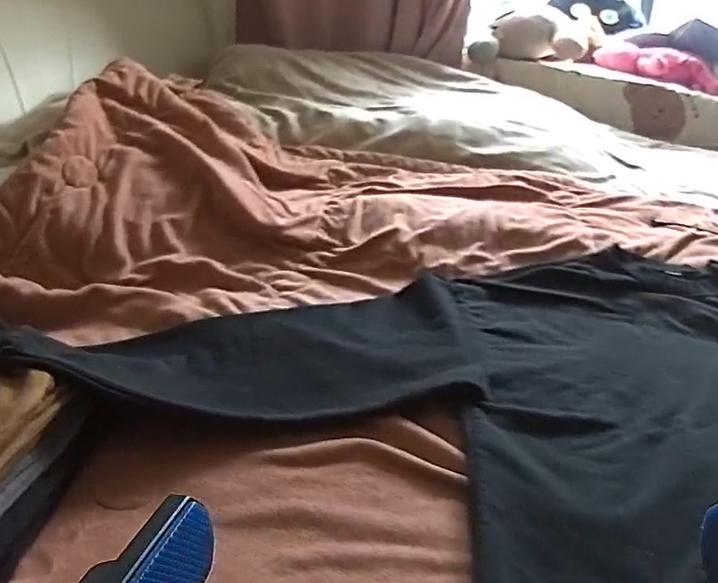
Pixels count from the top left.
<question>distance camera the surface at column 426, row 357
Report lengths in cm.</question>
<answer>Depth: 53.4 centimetres.</answer>
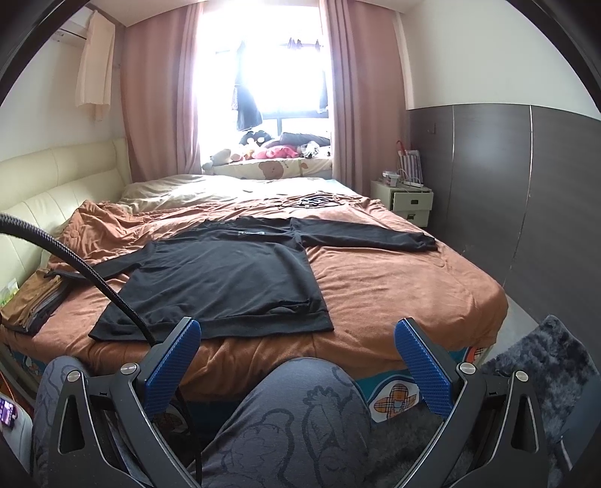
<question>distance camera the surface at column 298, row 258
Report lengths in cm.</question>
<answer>Depth: 60.9 centimetres.</answer>
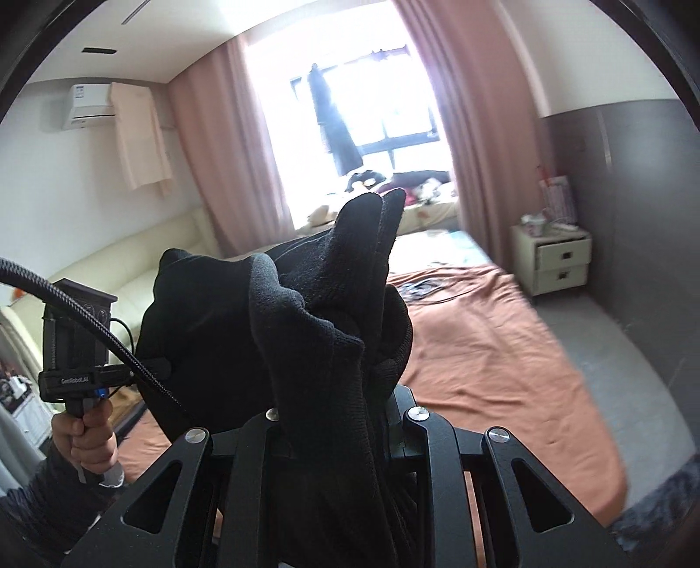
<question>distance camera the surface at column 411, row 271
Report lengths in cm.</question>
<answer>Depth: 125.6 centimetres.</answer>
